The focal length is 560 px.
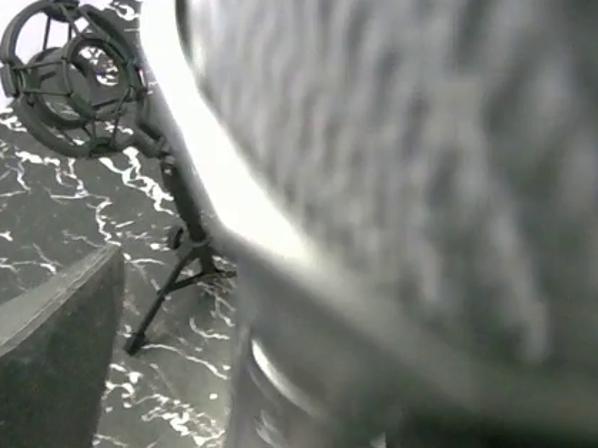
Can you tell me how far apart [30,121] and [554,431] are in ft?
1.001

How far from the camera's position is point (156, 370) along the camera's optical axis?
500 millimetres

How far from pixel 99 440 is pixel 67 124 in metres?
0.286

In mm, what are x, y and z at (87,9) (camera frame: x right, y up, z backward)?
(-126, 128, -317)

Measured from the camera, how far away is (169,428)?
47.6 cm

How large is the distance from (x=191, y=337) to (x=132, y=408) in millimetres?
80

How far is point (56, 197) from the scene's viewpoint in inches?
23.34

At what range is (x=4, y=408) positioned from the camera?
7.4 centimetres

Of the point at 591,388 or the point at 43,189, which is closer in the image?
the point at 591,388

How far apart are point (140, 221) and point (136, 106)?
246 mm

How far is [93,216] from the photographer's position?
58.1 cm

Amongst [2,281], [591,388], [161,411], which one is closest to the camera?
[591,388]

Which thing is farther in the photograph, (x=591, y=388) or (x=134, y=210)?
(x=134, y=210)

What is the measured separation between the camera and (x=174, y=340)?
0.514 m

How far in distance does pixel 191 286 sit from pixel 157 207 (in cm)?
10.0

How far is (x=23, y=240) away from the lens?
22.28 inches

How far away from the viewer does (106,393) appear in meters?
0.490

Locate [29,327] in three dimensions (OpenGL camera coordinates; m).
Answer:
(-0.043, -0.017, -0.086)

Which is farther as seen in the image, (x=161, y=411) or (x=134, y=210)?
(x=134, y=210)

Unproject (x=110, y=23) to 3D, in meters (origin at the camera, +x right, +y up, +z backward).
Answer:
(-0.115, 0.122, -0.326)

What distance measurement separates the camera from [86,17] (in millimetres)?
314

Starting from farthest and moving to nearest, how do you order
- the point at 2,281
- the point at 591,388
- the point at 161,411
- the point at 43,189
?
1. the point at 43,189
2. the point at 2,281
3. the point at 161,411
4. the point at 591,388
